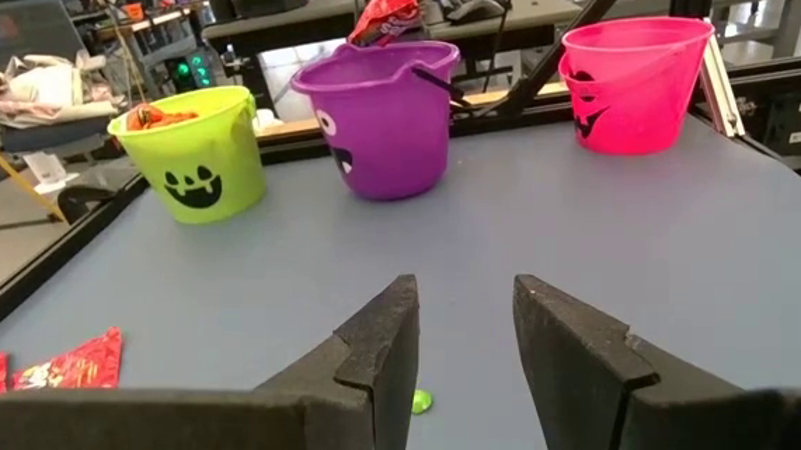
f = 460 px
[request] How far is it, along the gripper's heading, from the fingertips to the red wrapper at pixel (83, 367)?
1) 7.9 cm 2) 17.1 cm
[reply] 2)
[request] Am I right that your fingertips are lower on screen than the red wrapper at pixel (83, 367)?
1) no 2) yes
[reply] 1)
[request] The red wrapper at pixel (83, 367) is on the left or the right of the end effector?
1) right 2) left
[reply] 2)
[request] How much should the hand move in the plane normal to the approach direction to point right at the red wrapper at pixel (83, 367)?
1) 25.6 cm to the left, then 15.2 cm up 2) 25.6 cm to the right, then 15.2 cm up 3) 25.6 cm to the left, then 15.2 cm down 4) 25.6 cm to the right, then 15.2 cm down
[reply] 3)
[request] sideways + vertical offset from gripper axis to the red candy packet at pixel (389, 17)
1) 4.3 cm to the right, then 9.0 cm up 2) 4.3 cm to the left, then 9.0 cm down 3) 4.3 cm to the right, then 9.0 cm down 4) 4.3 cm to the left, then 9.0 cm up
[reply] 4)
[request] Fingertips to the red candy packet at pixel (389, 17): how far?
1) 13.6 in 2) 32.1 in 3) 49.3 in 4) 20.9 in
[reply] 1)
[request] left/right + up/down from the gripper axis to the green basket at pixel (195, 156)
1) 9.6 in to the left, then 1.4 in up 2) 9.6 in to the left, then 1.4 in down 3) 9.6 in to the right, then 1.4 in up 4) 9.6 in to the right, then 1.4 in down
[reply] 2)
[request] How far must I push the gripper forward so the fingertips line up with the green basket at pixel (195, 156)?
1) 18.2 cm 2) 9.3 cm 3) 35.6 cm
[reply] 3)
